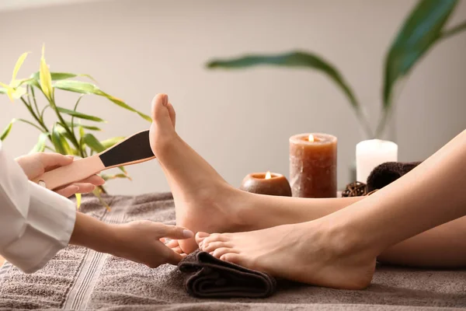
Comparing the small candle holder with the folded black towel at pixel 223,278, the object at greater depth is the small candle holder.
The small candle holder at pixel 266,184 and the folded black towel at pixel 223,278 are 1 foot apart.
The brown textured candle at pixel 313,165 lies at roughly 5 feet from the camera.
